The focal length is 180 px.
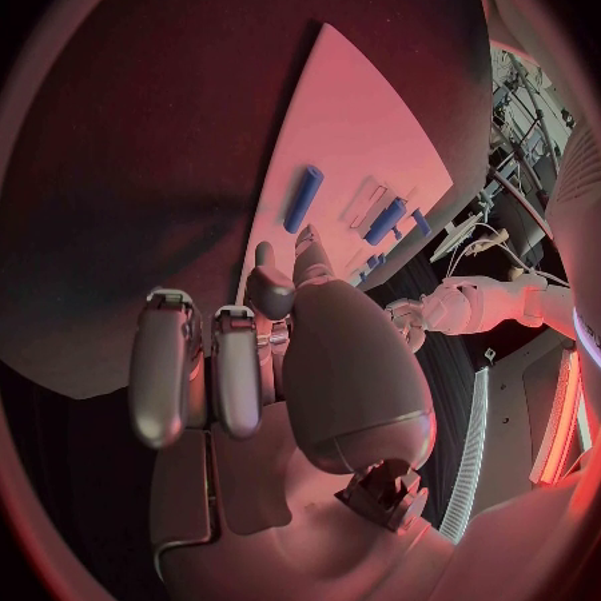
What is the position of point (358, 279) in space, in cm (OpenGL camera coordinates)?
(15.3, 4.3, -45.9)

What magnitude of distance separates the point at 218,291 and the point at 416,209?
0.329 metres

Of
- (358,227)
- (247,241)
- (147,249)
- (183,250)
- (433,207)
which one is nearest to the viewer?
(147,249)

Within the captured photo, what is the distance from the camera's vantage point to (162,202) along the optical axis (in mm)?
88

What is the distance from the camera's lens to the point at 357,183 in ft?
0.533

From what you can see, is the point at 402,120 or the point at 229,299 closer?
the point at 402,120

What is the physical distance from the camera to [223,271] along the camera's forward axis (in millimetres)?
178

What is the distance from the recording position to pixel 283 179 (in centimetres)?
12.2

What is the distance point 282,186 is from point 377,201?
0.373 feet

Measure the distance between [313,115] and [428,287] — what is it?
251.8 centimetres

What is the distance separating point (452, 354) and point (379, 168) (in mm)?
2636

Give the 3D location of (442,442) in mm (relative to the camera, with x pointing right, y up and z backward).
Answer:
(1464, -1194, -1290)

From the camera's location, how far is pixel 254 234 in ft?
0.504

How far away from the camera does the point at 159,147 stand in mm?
64

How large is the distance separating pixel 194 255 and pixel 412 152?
242 mm

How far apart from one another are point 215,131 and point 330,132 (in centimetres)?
7.8

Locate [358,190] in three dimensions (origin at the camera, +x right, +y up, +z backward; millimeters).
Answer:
(62, 94, -172)

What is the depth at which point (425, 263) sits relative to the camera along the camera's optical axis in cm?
212.0

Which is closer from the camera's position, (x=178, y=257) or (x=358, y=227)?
(x=178, y=257)

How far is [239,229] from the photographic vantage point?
145 mm

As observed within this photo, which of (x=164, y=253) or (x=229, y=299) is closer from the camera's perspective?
(x=164, y=253)

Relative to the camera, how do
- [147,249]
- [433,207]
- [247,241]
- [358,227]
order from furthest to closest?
[433,207] → [358,227] → [247,241] → [147,249]

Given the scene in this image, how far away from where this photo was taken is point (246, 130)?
0.275 feet
